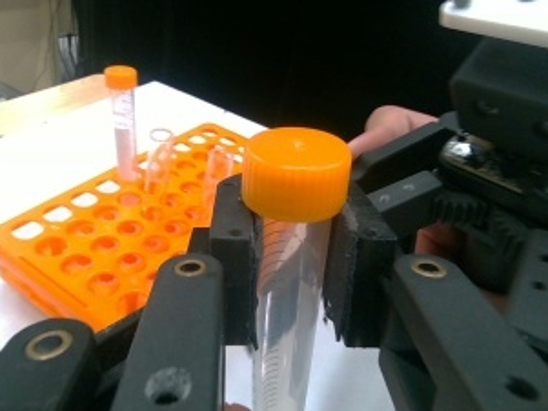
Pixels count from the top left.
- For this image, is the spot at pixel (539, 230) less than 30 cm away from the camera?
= Yep
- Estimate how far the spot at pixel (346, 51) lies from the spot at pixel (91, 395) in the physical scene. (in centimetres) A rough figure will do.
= 107
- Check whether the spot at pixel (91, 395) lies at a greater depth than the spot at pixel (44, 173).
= Nope
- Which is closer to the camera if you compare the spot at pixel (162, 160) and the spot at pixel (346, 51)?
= spot at pixel (162, 160)
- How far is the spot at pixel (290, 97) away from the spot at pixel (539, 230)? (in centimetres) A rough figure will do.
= 108
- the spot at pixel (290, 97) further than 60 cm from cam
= Yep
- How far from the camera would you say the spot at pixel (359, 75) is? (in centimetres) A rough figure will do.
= 102
